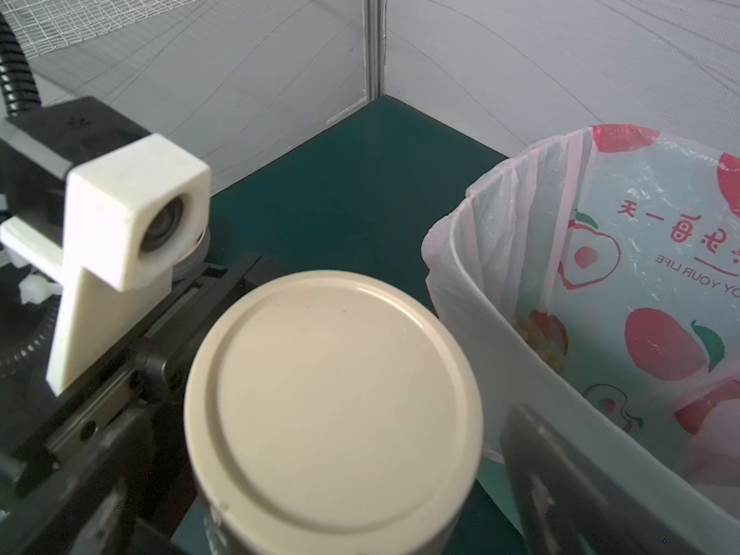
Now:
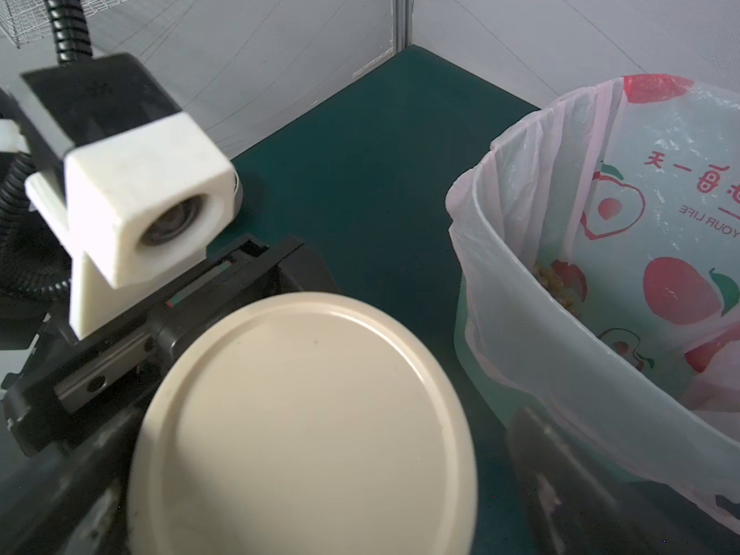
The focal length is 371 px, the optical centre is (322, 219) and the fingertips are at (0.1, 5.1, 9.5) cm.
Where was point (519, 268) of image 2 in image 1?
[497, 317]
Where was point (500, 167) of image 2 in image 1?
[477, 214]
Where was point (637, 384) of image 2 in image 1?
[621, 444]
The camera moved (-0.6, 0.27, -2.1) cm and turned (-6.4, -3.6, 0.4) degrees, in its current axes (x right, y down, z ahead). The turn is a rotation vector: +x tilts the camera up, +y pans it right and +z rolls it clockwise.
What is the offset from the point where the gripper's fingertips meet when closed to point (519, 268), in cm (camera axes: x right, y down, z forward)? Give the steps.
Same point in image 1: (497, 317)
Lens distortion: small, but non-square pixels can throw off triangulation
Depth by eye ≈ 20.6 cm
Right of the camera ≈ 10.9 cm
Down from the camera ≈ 2.5 cm
Offset = (right, down, depth) - fingertips = (10.9, 2.5, 20.6) - (0.1, 5.1, 9.5) = (10.8, -2.6, 11.1) cm
Would the fingertips close on that exact spot? no
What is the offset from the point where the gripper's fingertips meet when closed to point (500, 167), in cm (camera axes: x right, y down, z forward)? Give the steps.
Same point in image 1: (477, 214)
Lens distortion: small
Corrected for the turn = (477, 214) rotated by (6.4, 3.6, -0.4) degrees = (506, 170)
Disparity in x = 506 - 500 = 6 px, too small to triangulate
Depth by eye ≈ 26.7 cm
Right of the camera ≈ 12.7 cm
Down from the camera ≈ -3.5 cm
Offset = (right, down, depth) - fingertips = (12.7, -3.5, 26.7) - (0.1, 5.1, 9.5) = (12.6, -8.6, 17.2) cm
Would the fingertips close on that exact spot? no
